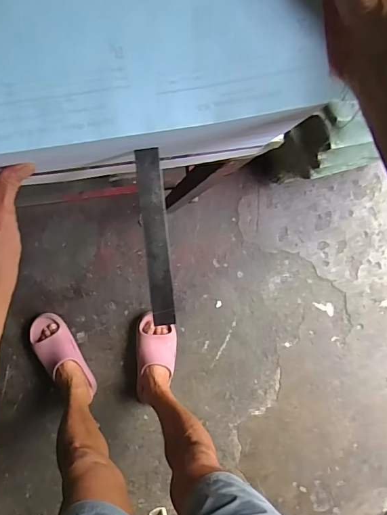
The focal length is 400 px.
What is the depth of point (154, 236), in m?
0.371
